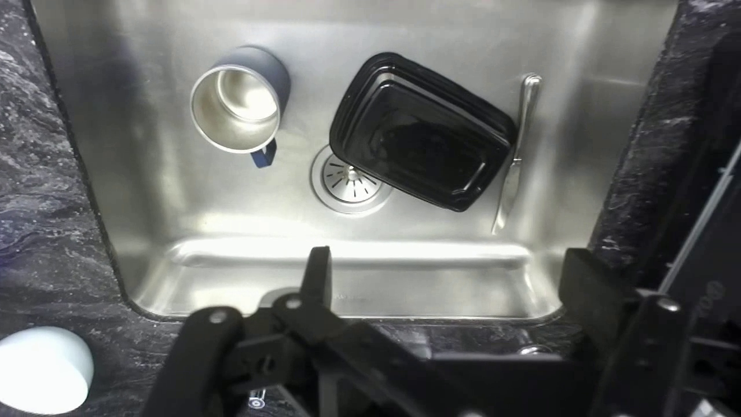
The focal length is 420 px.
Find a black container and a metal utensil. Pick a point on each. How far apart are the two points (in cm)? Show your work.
Black container: pixel (420, 134), depth ≈ 48.5 cm
Metal utensil: pixel (531, 83), depth ≈ 50.1 cm
Gap in the image plane ≈ 14.6 cm
Depth gap = 50.1 − 48.5 = 1.6 cm
Distance = √(gap in the image plane² + depth gap²) = √(14.6² + 1.6²) = 14.7 cm
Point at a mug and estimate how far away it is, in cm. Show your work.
Location: (240, 91)
Edge pixels: (220, 149), (267, 52)
Size in the image = √((267 − 220)² + (149 − 52)²) = 108 px
Actual size ≈ 12.0 cm
Depth = focal length × actual size / size in the image = 420 × 12.0 / 108 = 46.7 cm
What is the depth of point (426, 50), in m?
0.483
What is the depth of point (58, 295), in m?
0.510
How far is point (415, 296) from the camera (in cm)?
59.6
